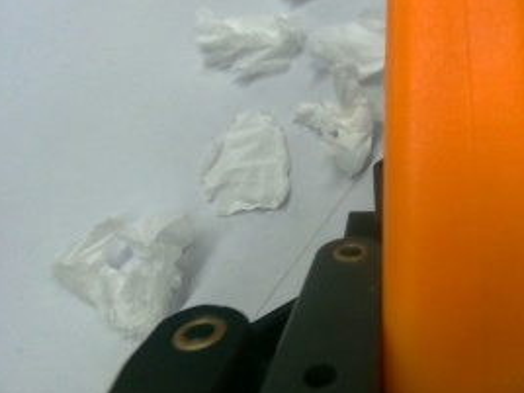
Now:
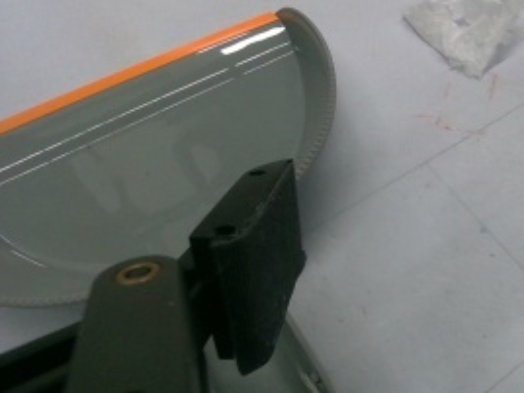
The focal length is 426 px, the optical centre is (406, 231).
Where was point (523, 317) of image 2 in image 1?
out of view
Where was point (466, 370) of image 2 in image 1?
out of view
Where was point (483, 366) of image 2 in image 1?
out of view
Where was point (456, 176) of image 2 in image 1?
out of view
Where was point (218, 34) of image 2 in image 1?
out of view
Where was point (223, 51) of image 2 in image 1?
out of view
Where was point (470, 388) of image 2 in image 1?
out of view
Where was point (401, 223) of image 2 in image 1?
out of view
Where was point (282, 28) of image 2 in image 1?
out of view
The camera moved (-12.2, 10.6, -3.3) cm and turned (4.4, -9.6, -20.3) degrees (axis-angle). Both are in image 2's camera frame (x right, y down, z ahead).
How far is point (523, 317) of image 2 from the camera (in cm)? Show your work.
Match in image 1: out of view, so can't triangulate
Depth by eye ~ 16.2 cm
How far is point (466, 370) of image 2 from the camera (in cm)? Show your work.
Match in image 1: out of view, so can't triangulate
Depth by eye ~ 15.3 cm
